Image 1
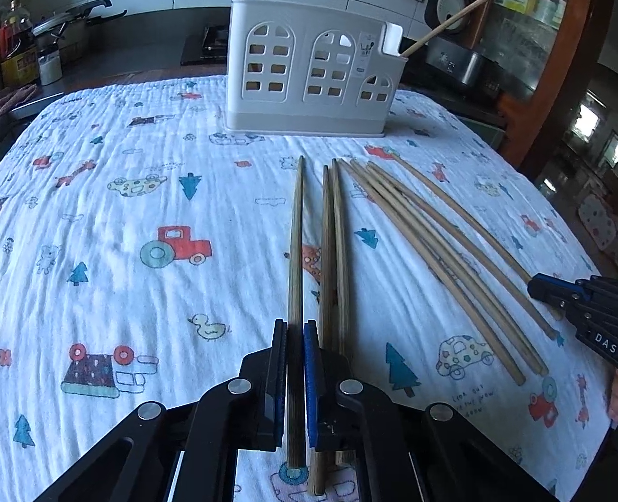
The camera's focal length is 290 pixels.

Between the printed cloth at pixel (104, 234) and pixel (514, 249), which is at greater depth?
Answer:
Pixel (514, 249).
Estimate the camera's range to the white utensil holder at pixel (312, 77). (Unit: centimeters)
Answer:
Roughly 25.3 centimeters.
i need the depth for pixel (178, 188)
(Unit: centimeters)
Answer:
Roughly 20.4 centimeters.
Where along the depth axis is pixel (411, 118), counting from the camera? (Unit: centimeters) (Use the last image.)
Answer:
Roughly 42.4 centimeters.
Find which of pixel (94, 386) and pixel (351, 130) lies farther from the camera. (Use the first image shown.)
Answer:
Pixel (351, 130).
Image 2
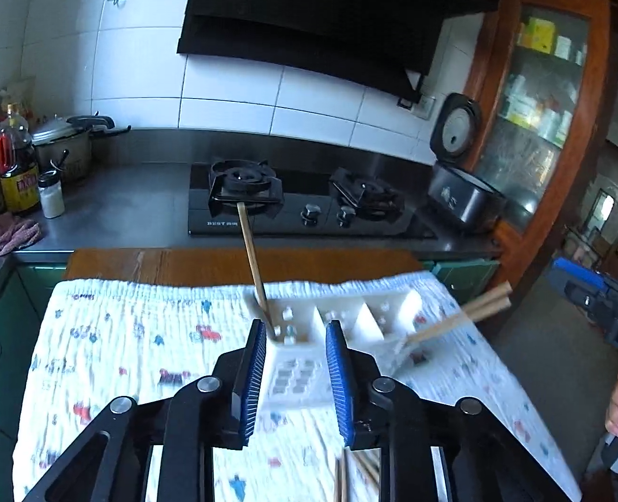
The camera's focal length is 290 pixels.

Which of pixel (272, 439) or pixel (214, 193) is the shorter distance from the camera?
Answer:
Pixel (272, 439).
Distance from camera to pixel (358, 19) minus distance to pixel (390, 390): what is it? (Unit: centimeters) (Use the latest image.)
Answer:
Roughly 65.1 centimeters.
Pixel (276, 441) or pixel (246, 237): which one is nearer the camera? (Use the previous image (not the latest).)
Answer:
Pixel (276, 441).
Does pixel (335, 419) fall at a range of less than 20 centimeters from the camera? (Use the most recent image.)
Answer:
No.
